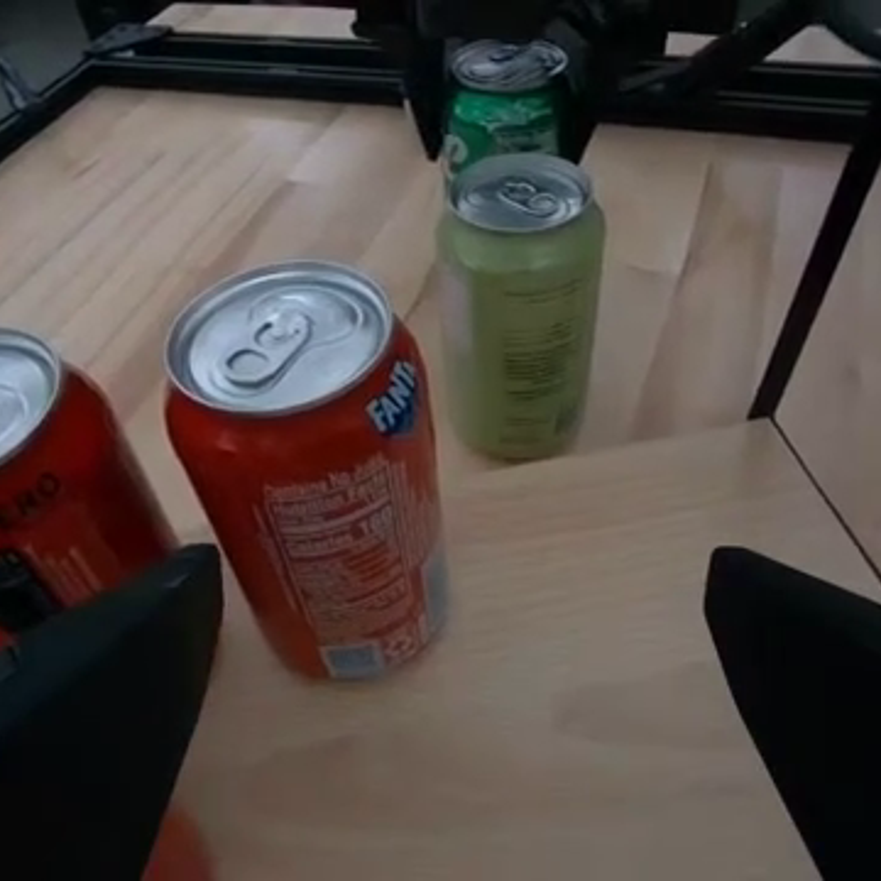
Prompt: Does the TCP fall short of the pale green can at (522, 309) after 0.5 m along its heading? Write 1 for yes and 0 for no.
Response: 0

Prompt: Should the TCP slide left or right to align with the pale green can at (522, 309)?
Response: right

